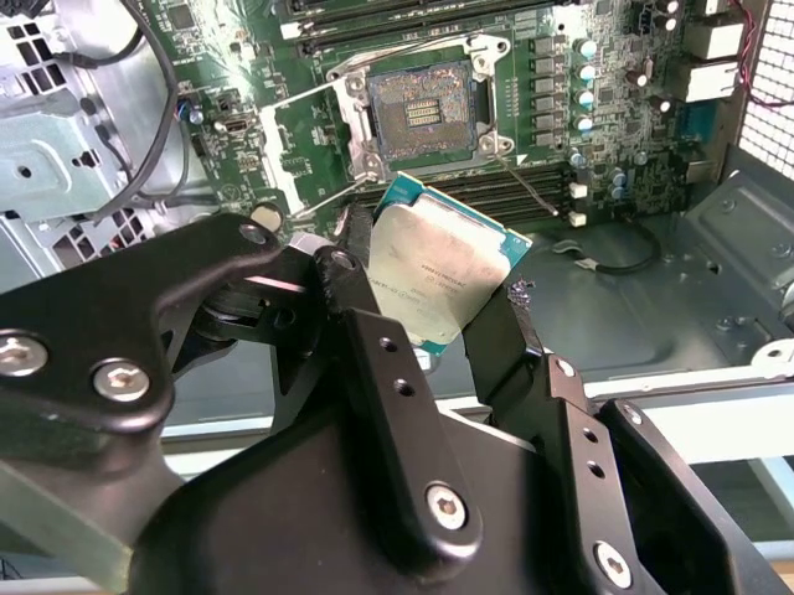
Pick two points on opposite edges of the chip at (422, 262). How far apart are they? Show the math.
Actual span ≈ 3.9 cm
Opposite edges: (371, 232), (486, 300)
Apparent span = √((486 - 371)² + (300 - 232)²) = 134 px
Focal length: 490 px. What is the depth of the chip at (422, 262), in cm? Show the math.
Depth = focal length · actual span / apparent span = 490 · 3.9 / 134 = 14.3 cm
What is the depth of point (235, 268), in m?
0.09
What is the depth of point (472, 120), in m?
0.29
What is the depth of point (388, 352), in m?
0.09
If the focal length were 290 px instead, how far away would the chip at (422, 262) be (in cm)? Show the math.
Depth = focal length · actual span / apparent span = 290 · 3.9 / 134 = 8.4 cm
